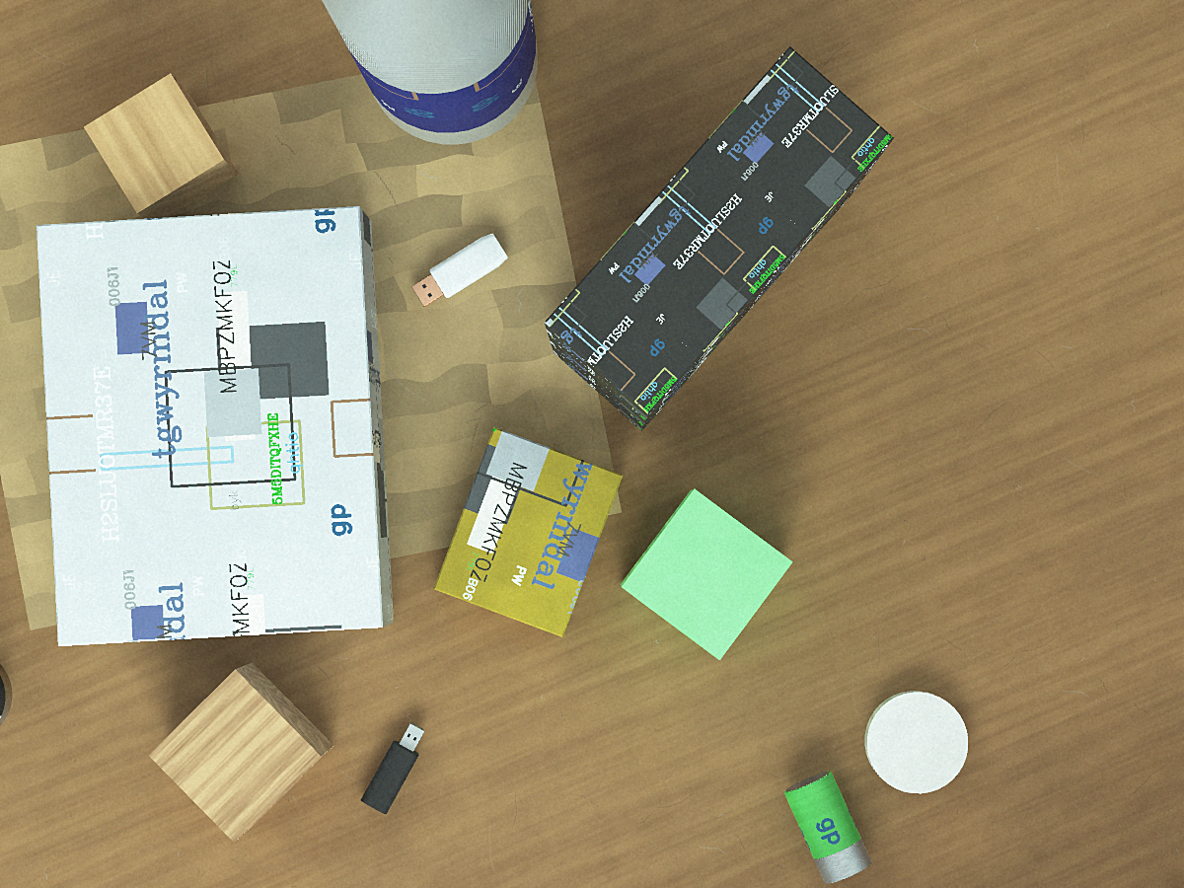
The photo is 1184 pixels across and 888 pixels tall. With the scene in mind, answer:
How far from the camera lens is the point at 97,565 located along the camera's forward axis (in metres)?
1.233

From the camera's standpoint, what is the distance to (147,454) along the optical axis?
1235mm

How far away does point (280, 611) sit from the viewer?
1.232m

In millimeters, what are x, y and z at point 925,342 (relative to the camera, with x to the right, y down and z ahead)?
(169, -51, 1298)

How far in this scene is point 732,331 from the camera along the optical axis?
1.299 m

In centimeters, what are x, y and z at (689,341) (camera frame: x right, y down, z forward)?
(4.2, -4.4, 109.7)

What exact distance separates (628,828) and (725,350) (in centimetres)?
24.7

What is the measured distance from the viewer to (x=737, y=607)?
1.236m

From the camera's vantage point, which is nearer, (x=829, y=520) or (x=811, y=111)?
(x=811, y=111)

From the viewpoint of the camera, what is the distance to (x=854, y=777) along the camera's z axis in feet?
4.239

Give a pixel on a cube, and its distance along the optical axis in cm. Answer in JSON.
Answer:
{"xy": [705, 573], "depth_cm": 123.6}

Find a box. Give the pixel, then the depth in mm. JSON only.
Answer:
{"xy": [214, 425], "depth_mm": 1235}

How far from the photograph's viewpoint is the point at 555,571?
1.268 meters

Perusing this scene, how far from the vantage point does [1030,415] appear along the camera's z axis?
1.297 metres

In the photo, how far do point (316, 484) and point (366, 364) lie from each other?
63mm

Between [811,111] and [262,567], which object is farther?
[262,567]

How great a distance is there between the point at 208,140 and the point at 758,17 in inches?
11.24

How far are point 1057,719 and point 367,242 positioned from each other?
0.422 metres
